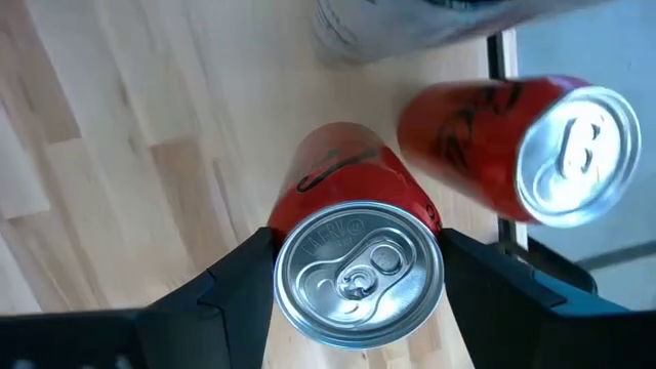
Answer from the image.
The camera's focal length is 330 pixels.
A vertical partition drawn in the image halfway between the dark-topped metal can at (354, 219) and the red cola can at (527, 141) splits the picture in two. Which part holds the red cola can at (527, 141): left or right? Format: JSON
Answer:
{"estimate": "right"}
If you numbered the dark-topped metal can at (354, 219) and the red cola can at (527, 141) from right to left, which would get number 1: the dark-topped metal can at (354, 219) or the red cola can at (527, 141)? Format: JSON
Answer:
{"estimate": "the red cola can"}
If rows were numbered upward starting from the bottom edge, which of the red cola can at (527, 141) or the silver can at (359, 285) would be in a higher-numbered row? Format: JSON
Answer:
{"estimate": "the red cola can"}
